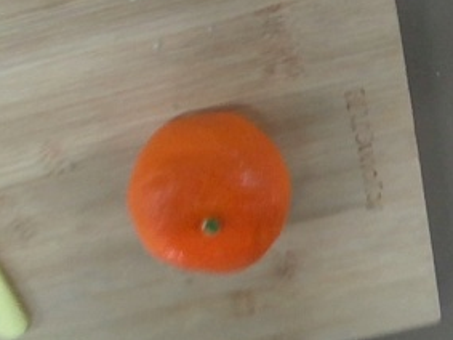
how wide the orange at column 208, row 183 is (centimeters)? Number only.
7.1
